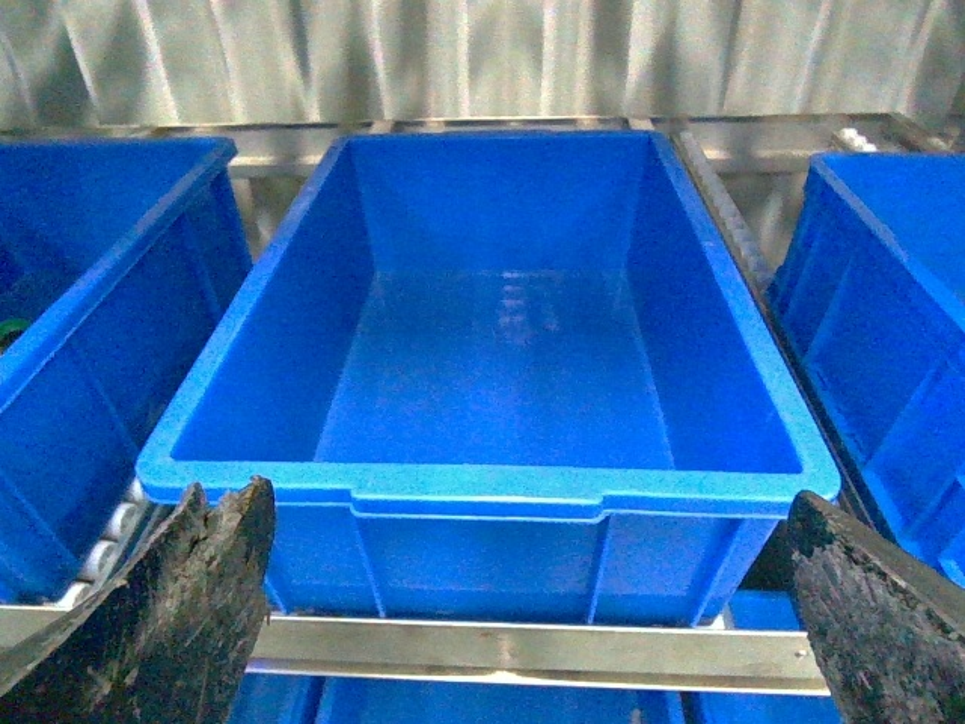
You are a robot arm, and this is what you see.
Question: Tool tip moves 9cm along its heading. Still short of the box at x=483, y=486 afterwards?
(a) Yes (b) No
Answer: a

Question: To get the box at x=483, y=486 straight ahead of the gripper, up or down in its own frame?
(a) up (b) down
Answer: b

